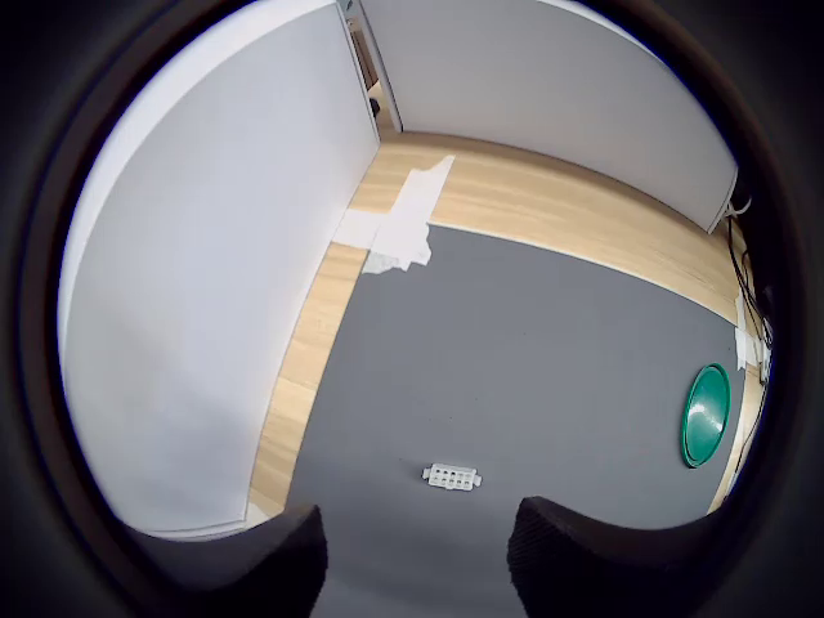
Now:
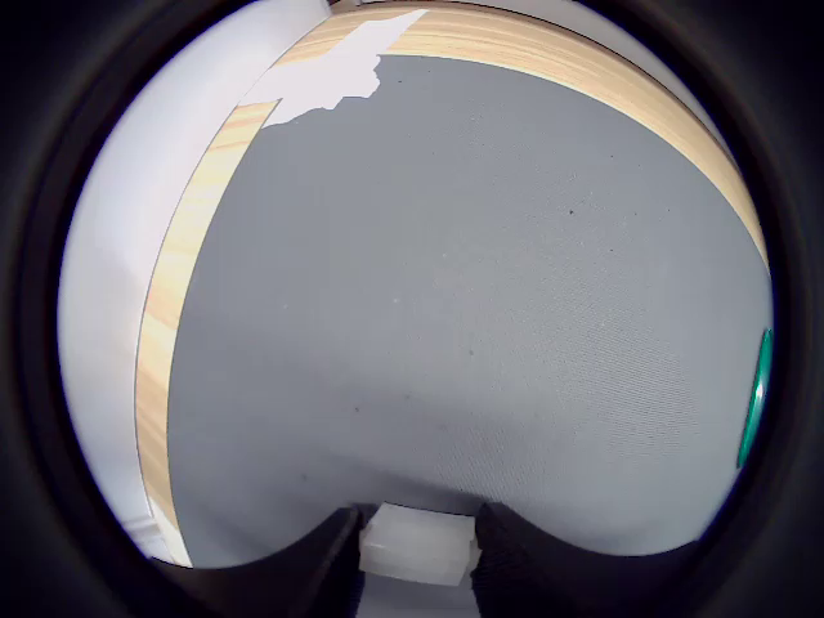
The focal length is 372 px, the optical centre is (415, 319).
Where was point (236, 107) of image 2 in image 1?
[331, 242]
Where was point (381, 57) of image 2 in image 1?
[429, 226]
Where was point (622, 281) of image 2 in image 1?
[549, 367]
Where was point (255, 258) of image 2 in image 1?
[373, 357]
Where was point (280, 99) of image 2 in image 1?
[368, 250]
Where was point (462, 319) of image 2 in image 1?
[474, 388]
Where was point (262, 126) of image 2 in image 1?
[361, 272]
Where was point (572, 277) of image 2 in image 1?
[523, 368]
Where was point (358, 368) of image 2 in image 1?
[429, 409]
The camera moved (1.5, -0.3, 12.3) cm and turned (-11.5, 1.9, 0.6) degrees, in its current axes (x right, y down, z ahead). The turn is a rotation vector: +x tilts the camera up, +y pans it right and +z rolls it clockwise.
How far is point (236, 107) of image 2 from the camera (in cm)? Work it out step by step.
In image 1: (331, 242)
Lens distortion: too large to triangulate
Depth by eye ≈ 11.5 cm
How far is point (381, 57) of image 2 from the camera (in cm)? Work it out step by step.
In image 1: (429, 226)
Lens distortion: too large to triangulate
Depth by eye ≈ 10.7 cm
